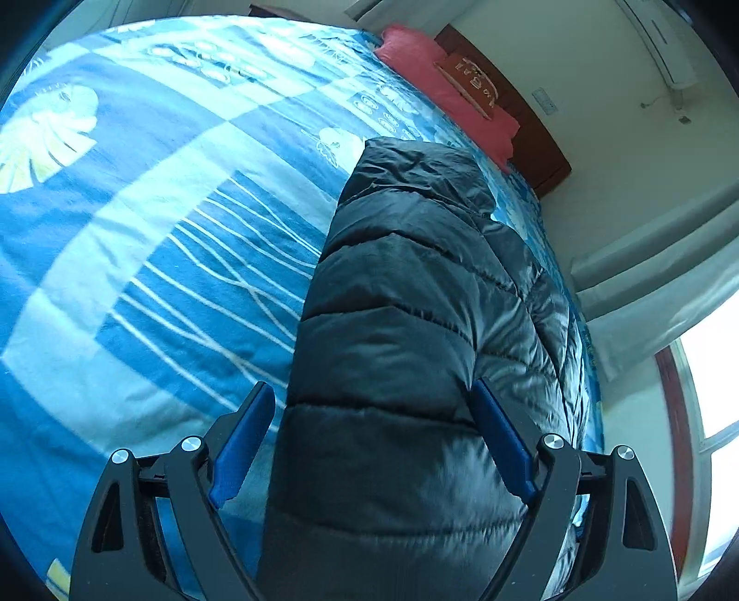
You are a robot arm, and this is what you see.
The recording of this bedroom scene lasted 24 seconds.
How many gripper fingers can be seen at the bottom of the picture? Two
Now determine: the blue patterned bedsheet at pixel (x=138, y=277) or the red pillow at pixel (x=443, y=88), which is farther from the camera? the red pillow
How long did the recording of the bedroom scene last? The recording lasted 24 seconds.
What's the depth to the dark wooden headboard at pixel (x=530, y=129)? approx. 122.6 centimetres
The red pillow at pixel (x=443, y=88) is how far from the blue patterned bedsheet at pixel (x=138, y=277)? approx. 128.3 centimetres
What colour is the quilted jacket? Black
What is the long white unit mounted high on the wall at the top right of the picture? An air conditioner
